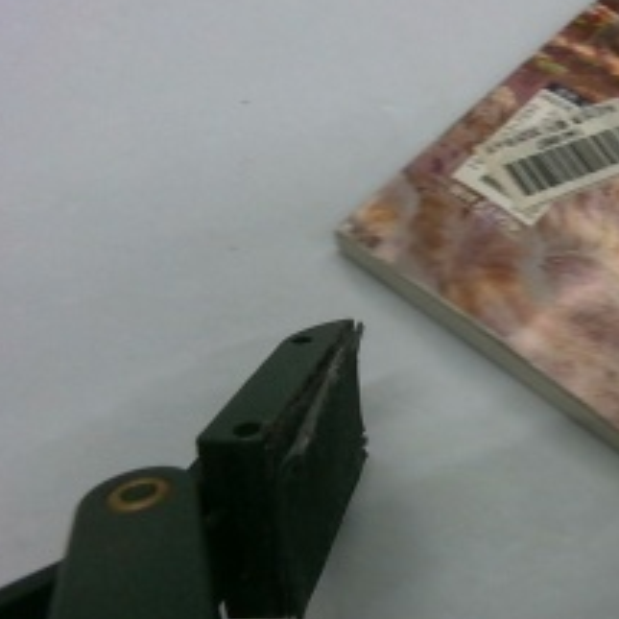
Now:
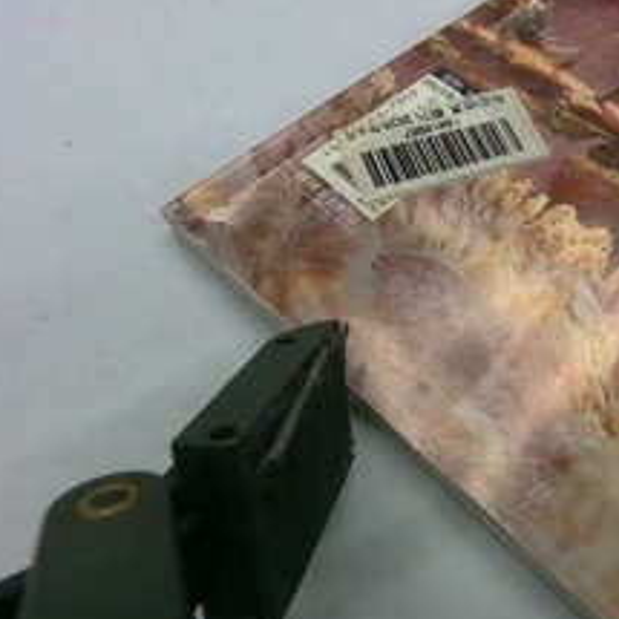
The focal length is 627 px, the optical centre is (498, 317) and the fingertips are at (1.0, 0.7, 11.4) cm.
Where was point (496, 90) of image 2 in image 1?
[606, 101]
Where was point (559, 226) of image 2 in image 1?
out of view
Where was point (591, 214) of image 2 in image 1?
out of view
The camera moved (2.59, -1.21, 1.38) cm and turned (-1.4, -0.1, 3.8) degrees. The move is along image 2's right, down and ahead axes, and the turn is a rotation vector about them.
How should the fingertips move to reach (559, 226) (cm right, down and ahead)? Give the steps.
Same point in image 1: out of view, so can't triangulate
Depth ~ 12.3 cm
Right of the camera = (x - centre x) * depth / focal length = (559 - 498) * 12.3 / 627 = 1.2 cm
Down from the camera = (y - centre y) * depth / focal length = (226 - 317) * 12.3 / 627 = -1.8 cm
From the fingertips = (right, down, depth) - fingertips = (1.2, -1.8, 12.3) - (1.0, 0.7, 11.4) = (0.2, -2.5, 0.9) cm
Would closing now pinch that exact spot? no
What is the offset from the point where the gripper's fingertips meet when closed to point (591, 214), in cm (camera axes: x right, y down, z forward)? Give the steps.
Same point in image 1: out of view, so can't triangulate
Depth ~ 12.6 cm
Right of the camera = (x - centre x) * depth / focal length = (591 - 498) * 12.6 / 627 = 1.9 cm
Down from the camera = (y - centre y) * depth / focal length = (214 - 317) * 12.6 / 627 = -2.1 cm
From the fingertips = (right, down, depth) - fingertips = (1.9, -2.1, 12.6) - (1.0, 0.7, 11.4) = (0.9, -2.8, 1.2) cm
Would closing now pinch that exact spot? no
